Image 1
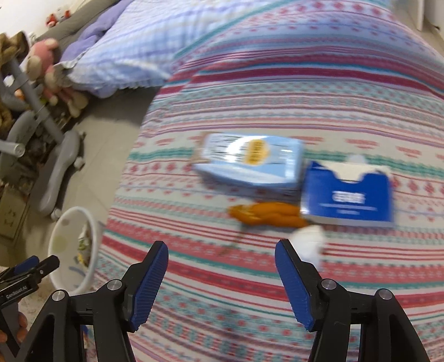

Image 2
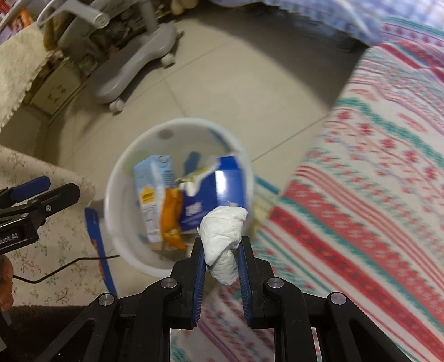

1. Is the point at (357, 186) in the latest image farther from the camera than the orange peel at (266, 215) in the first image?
no
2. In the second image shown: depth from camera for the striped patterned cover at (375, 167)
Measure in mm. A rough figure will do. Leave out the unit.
127
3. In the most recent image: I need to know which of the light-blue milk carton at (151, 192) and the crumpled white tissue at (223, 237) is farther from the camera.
light-blue milk carton
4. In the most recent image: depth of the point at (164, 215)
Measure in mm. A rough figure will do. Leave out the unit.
204
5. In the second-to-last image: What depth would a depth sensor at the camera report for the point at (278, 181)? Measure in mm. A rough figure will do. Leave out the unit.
180
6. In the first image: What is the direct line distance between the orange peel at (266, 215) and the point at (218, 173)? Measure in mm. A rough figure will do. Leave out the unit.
71
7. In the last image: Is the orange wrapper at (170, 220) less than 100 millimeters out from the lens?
no
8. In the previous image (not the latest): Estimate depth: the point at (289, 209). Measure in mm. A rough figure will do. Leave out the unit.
179
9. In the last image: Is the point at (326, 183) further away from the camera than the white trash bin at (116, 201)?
no
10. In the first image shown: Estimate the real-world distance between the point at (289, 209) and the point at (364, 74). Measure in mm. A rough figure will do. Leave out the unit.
240
